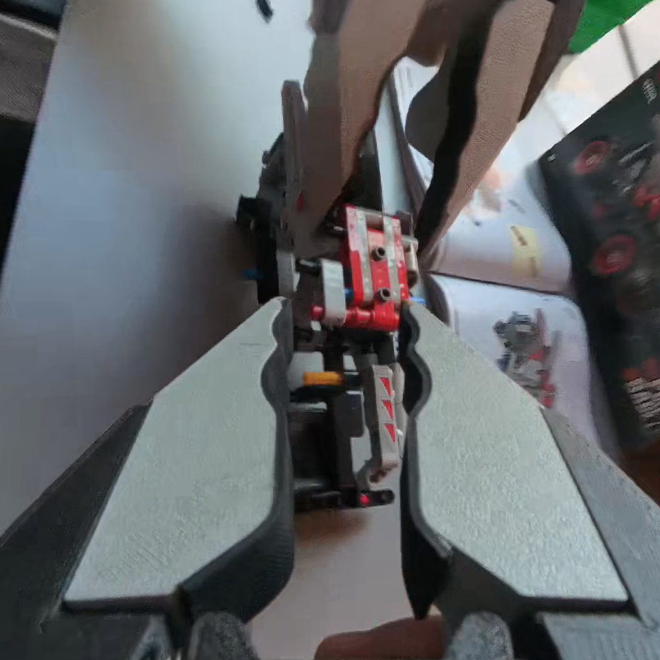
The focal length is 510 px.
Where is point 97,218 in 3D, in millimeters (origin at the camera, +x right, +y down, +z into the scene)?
(-106, -50, 241)

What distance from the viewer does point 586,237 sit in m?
0.400

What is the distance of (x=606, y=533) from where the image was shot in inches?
2.72

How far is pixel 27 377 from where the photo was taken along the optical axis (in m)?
0.203

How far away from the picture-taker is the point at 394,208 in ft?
1.115

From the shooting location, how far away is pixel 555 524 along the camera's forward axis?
7.1cm

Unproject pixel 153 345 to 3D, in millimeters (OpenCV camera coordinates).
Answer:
(-78, 8, 230)

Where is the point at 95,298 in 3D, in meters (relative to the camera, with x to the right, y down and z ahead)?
(-0.101, -0.013, 0.227)

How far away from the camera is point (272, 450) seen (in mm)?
84

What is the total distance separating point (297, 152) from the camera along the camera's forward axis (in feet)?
0.697

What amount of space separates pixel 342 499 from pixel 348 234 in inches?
4.32

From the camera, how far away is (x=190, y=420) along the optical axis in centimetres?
9.1

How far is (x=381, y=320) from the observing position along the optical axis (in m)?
0.180
